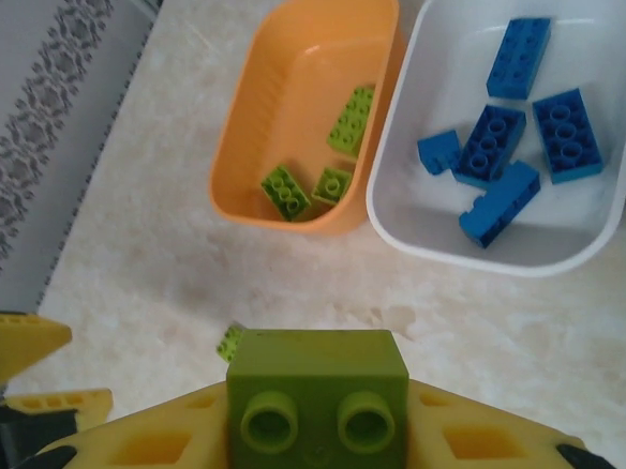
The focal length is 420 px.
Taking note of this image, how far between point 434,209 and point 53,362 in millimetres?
526

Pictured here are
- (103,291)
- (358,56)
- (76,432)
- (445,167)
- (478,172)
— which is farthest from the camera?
(103,291)

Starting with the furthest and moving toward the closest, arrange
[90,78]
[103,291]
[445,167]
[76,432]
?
1. [90,78]
2. [103,291]
3. [445,167]
4. [76,432]

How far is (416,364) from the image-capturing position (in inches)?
13.11

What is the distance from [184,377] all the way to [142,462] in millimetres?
402

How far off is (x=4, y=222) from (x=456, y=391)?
651 mm

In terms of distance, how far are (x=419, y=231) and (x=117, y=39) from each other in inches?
25.12

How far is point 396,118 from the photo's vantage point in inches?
13.36

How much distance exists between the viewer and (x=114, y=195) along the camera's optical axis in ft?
1.956

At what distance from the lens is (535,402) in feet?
0.943

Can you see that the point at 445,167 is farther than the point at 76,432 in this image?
Yes

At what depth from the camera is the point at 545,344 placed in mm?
295

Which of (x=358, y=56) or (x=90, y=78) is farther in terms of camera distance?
(x=90, y=78)

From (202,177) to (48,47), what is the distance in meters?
0.349

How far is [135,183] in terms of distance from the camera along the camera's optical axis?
58.0 centimetres

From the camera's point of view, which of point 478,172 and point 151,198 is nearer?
point 478,172

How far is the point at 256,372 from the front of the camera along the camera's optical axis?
0.246 feet

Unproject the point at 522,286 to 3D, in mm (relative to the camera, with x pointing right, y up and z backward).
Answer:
(157, -39, -313)

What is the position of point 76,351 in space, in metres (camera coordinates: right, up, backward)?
(-0.304, -0.151, -0.535)

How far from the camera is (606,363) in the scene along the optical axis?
0.902ft

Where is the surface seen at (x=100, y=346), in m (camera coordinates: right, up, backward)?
(-0.264, -0.139, -0.517)

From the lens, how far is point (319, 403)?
7.5cm

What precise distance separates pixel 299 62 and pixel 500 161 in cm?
26.3
